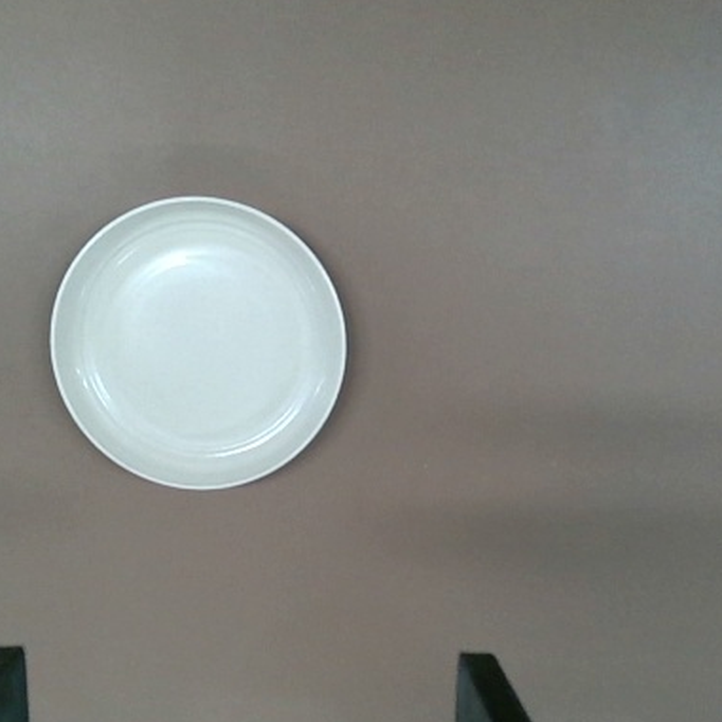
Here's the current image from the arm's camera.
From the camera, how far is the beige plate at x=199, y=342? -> 513 mm.
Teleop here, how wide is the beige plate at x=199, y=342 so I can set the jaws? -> 201 mm.
